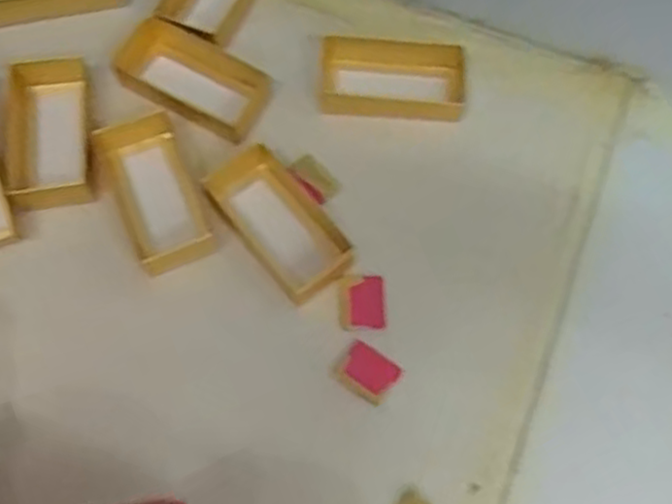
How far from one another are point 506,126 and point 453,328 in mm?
180

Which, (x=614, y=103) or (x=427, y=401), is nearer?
(x=427, y=401)

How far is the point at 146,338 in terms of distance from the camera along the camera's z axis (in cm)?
54.2

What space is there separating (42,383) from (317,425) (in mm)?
194

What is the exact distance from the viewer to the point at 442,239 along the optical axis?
57.7 centimetres

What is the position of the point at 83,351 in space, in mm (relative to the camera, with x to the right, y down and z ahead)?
(-179, 70, 537)

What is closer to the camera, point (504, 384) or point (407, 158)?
point (504, 384)

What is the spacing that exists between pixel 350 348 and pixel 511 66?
283 mm

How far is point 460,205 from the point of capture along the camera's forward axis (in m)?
0.58

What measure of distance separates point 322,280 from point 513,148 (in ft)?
0.66

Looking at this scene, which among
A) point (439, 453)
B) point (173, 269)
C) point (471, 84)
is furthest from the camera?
point (471, 84)

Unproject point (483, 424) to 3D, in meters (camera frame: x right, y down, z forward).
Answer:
(0.102, 0.120, 0.509)

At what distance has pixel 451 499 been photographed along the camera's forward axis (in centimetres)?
48.9

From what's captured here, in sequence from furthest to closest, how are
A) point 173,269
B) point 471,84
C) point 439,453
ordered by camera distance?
point 471,84 > point 173,269 > point 439,453

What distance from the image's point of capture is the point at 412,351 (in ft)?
1.76

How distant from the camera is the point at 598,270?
0.55 meters

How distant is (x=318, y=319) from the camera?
1.785ft

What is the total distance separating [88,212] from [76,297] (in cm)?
6.7

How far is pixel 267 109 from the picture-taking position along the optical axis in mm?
596

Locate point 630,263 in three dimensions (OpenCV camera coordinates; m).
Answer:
(0.223, 0.009, 0.552)

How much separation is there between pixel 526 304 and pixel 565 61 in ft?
0.74

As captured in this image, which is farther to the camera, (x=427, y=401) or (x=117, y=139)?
(x=117, y=139)

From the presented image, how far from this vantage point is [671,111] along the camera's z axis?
60.6cm
